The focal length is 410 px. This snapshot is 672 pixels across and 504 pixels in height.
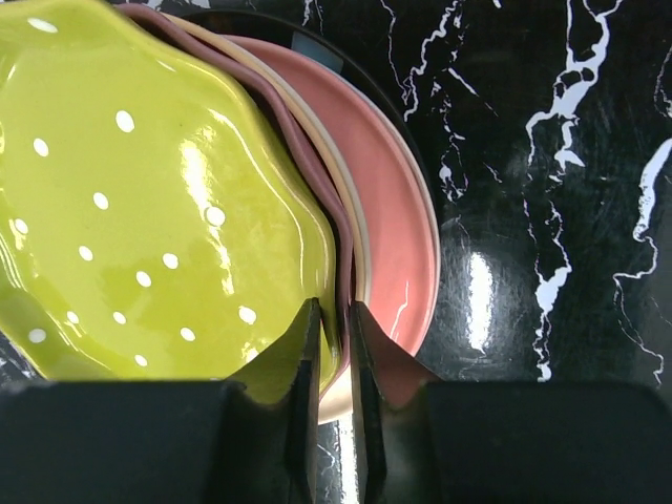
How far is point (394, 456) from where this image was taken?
56 mm

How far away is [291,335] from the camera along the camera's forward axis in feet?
0.35

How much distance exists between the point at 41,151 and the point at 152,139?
6.1 cm

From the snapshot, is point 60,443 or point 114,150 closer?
point 60,443

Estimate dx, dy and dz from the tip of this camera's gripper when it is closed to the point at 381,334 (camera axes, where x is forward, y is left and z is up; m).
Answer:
(-0.042, -0.013, -0.001)

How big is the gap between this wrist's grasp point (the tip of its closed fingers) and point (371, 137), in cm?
7.3

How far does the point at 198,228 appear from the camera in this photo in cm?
15.1

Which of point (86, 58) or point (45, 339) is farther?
point (45, 339)

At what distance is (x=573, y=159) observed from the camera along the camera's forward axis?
19.3cm

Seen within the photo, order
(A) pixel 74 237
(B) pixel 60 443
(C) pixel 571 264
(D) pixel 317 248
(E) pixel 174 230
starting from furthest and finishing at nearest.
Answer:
(C) pixel 571 264 > (A) pixel 74 237 > (E) pixel 174 230 > (D) pixel 317 248 > (B) pixel 60 443

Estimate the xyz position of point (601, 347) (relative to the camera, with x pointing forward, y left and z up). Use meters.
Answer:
(0.223, -0.143, -0.050)

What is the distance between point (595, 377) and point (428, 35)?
0.20 metres

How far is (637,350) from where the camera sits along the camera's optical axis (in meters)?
0.22

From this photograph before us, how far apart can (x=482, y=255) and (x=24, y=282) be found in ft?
0.79

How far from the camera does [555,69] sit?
0.598ft

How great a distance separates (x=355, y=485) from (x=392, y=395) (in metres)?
0.30

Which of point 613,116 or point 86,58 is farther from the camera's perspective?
point 613,116

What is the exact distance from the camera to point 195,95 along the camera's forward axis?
0.398 feet

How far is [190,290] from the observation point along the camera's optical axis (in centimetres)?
17.0

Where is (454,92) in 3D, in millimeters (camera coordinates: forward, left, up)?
(198, -55, 79)

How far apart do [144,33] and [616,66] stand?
7.32 inches

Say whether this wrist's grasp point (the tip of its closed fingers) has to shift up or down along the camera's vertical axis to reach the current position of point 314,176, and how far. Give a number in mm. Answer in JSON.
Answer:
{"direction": "up", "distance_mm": 43}

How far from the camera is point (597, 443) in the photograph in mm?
31

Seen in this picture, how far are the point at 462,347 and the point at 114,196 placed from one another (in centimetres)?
20.1

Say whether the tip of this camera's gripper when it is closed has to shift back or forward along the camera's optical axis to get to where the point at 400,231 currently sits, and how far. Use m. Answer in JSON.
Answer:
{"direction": "forward", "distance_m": 0.032}

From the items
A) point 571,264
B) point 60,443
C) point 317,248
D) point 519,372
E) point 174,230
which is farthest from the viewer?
point 519,372

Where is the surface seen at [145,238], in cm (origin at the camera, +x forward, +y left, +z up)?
(16.5, 7.8, 0.7)
